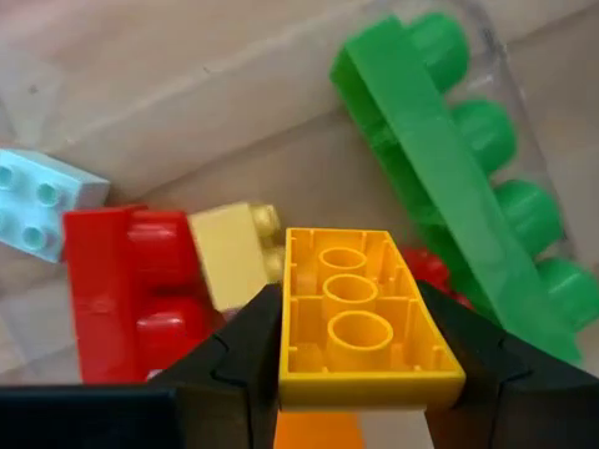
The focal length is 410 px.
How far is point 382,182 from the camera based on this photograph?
0.520 feet

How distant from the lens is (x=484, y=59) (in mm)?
151

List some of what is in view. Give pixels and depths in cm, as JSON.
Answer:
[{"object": "long green brick", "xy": [458, 186], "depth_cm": 12.3}, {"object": "orange brick", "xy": [356, 313], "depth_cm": 8.1}]

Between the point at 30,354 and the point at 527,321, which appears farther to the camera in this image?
the point at 30,354

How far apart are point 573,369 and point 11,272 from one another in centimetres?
20.0

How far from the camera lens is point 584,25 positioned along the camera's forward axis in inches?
5.78

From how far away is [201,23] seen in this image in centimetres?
15.7

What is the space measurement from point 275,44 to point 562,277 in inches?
5.24

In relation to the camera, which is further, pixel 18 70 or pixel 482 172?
pixel 18 70

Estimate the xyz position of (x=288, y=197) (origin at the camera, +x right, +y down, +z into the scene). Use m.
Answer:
(-0.004, -0.011, 0.162)

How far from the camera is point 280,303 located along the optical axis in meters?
0.092

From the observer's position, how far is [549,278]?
0.437 ft

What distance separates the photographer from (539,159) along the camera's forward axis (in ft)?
0.503

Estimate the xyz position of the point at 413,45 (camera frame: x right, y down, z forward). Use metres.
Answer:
(0.035, -0.055, 0.122)

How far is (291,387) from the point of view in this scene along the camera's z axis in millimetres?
67

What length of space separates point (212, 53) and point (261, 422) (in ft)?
0.447

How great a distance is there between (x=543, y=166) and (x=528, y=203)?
0.032 meters

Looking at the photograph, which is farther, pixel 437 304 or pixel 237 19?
pixel 237 19
